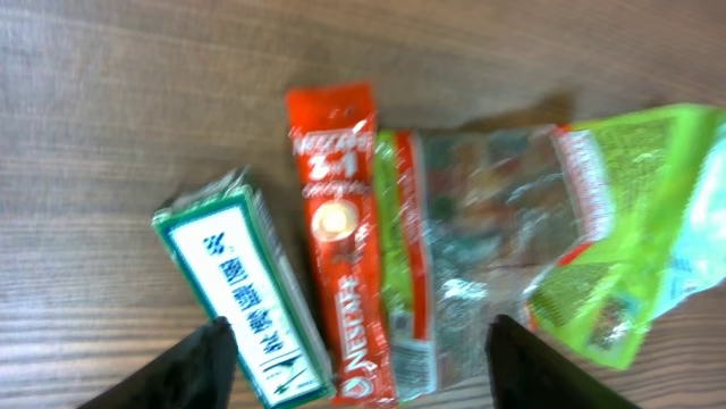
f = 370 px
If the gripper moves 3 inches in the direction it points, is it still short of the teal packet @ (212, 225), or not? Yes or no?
No
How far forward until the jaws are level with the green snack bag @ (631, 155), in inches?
Approximately 3.3 inches
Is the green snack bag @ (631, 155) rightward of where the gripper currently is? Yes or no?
Yes
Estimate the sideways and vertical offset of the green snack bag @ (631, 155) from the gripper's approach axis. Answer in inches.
Right: 4.6 inches, up: 0.9 inches
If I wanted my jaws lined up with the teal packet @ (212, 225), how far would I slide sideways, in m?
Left: 0.047 meters
